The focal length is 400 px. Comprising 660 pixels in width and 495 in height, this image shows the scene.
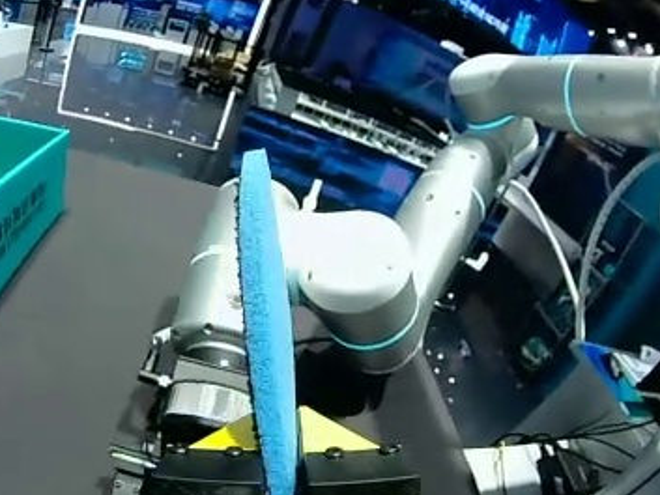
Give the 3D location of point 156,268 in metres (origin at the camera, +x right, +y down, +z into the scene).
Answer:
(-0.247, 0.028, 0.525)

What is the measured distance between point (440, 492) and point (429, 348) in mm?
1721

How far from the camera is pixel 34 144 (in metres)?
0.46

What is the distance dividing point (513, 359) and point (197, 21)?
5131 millimetres

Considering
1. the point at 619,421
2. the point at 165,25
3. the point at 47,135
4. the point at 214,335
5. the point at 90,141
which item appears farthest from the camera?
the point at 165,25

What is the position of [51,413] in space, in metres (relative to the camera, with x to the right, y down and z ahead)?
(-0.257, 0.153, 0.276)

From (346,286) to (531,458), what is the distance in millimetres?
830

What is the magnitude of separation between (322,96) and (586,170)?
2.91m

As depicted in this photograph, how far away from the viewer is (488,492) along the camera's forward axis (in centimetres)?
65.7

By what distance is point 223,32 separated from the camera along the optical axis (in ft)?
14.77

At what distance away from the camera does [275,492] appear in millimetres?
80

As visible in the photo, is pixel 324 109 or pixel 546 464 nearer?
pixel 546 464

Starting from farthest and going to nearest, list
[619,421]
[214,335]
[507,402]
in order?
1. [507,402]
2. [619,421]
3. [214,335]

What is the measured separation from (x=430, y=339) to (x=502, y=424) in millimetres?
635

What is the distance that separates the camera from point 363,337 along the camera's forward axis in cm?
35.4

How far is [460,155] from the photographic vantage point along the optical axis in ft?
1.57

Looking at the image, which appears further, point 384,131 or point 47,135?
point 384,131

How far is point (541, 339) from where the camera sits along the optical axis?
210.0cm

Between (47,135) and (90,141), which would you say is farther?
(90,141)

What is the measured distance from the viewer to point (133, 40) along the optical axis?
14.268 ft

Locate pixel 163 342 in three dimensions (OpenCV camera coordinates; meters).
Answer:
(-0.141, 0.081, 0.309)

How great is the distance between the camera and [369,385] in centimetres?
49.9

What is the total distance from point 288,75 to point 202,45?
10.439 ft
